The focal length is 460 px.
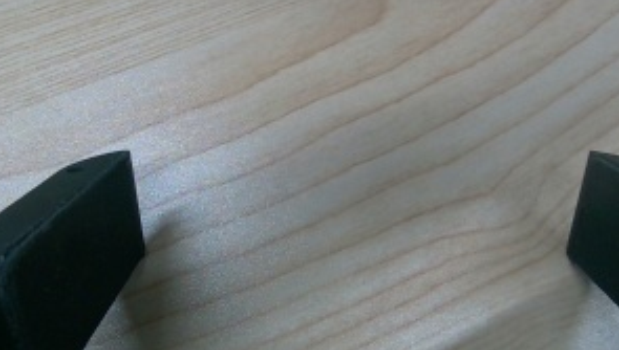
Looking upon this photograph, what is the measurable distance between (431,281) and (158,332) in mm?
69

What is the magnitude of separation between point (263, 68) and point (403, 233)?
0.221 ft

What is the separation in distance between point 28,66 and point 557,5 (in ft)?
0.586

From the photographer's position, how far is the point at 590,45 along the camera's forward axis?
0.495ft

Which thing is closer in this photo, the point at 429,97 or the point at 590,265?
the point at 590,265

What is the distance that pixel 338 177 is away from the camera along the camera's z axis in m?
0.129

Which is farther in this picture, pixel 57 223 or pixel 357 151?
pixel 357 151

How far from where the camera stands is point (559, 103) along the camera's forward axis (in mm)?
140

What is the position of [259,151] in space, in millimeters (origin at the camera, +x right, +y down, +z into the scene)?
(-15, -7, 132)

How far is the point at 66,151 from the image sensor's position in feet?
0.434

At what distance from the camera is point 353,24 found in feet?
0.504

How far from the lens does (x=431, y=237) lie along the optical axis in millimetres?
122

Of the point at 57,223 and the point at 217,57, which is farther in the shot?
the point at 217,57

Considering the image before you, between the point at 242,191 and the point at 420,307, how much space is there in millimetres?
56

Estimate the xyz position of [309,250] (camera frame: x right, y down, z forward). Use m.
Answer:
(0.000, 0.020, 0.121)

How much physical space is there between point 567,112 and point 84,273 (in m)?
0.138

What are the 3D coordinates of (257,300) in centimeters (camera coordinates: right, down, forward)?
(-1.3, 3.2, 11.6)

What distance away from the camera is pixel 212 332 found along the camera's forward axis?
0.369 feet

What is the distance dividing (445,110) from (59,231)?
111mm

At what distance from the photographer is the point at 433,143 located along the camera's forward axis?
13.5 cm

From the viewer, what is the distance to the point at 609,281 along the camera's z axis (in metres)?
0.085
